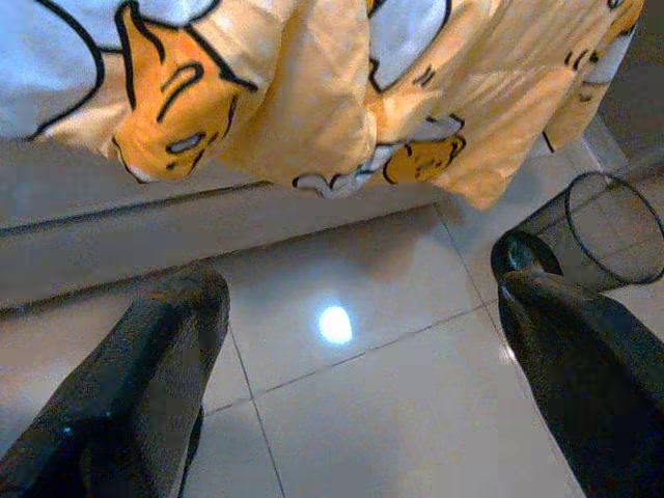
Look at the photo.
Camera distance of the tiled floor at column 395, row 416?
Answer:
The tiled floor at column 395, row 416 sits about 0.800 meters away.
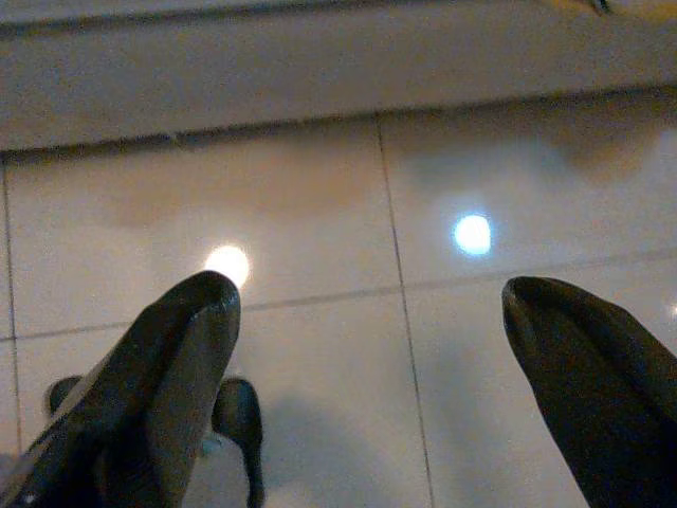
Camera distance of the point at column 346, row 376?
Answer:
The point at column 346, row 376 sits about 0.615 meters away.
